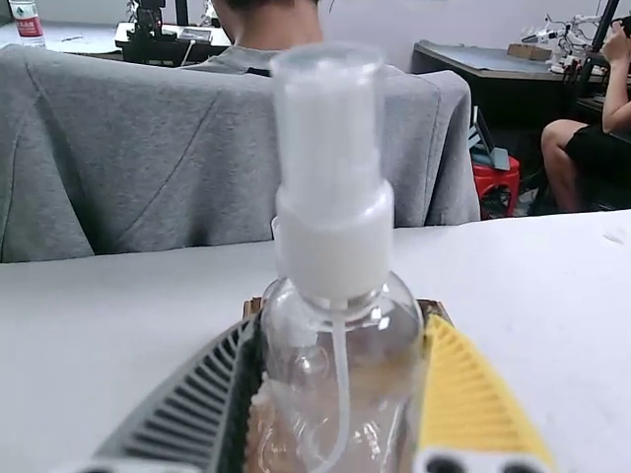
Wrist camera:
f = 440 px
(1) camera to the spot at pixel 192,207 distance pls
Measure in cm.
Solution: about 46.5 cm
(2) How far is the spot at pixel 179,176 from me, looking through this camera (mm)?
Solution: about 442 mm
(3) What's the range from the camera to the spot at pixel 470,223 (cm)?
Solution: about 52.8 cm
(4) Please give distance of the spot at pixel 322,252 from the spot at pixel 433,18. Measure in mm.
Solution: about 2432 mm
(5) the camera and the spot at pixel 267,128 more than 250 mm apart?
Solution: yes
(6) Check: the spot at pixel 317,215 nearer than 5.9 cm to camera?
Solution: no
